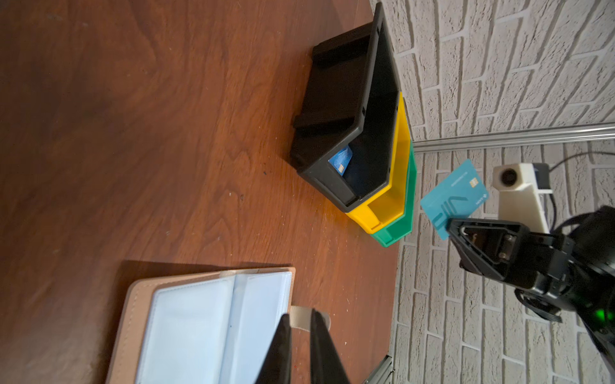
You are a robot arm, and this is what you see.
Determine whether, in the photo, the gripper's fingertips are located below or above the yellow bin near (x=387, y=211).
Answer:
below
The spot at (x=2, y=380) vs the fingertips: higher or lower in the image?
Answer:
lower
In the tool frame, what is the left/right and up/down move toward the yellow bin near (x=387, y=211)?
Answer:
150 mm right; 107 mm down
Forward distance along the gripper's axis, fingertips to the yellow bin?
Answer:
approx. 268 mm
